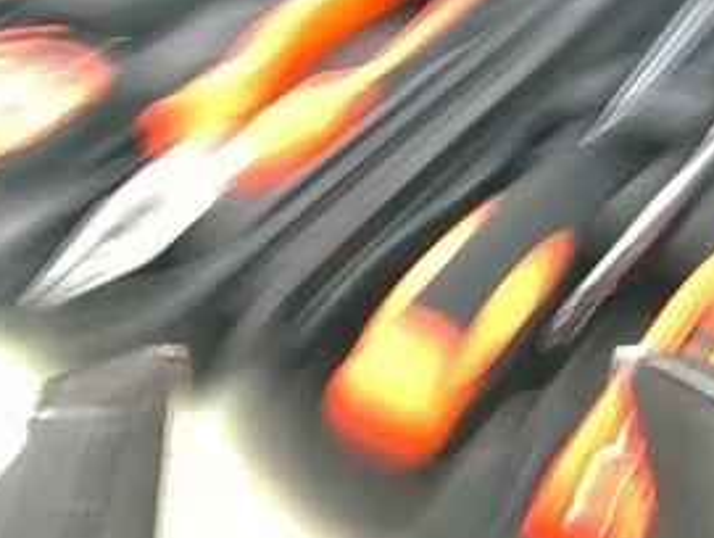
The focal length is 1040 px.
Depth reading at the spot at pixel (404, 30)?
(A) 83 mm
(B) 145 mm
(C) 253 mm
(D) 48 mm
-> (C)
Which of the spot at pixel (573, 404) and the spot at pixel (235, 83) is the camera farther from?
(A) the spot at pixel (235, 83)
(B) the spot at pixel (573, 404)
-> (A)
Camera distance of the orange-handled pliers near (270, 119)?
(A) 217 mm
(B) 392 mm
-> (A)
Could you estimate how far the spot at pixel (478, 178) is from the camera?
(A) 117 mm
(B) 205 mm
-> (B)
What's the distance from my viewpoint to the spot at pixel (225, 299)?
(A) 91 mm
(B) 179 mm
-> (B)
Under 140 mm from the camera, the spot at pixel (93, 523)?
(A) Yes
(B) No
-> (A)
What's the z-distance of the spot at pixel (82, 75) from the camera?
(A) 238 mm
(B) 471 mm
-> (A)
